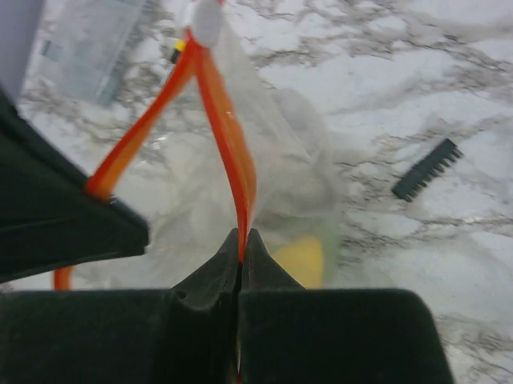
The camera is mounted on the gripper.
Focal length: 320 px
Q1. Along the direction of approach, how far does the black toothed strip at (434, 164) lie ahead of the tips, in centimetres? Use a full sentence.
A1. Moving straight along its axis, the tool tip reaches the level of the black toothed strip at (434, 164) after 15.0 centimetres.

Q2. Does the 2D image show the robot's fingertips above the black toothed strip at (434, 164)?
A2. No.

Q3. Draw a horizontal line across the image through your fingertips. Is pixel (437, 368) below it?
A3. Yes.

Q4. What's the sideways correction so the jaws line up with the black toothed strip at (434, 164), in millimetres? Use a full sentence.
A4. Lining my fingers up with the black toothed strip at (434, 164) takes a sideways move of 190 millimetres to the right.

